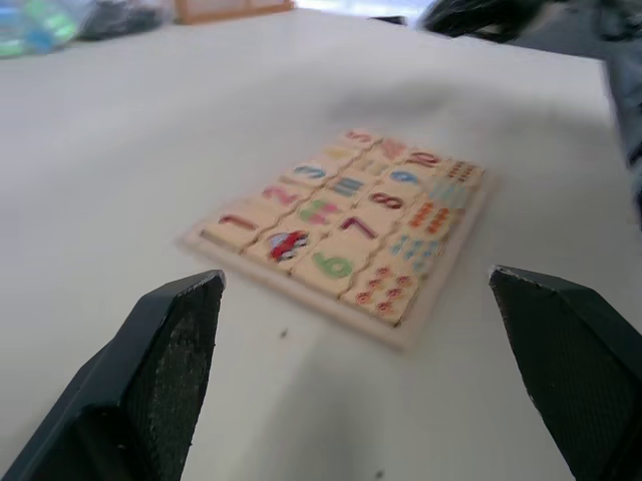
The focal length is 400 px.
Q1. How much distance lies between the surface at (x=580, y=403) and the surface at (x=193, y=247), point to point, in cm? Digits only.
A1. 18

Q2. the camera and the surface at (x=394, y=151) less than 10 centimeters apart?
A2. No.

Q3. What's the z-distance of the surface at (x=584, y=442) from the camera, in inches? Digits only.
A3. 3

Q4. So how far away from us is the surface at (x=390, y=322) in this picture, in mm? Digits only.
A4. 174

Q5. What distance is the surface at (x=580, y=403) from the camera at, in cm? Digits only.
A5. 7

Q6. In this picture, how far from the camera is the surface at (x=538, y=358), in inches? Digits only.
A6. 3

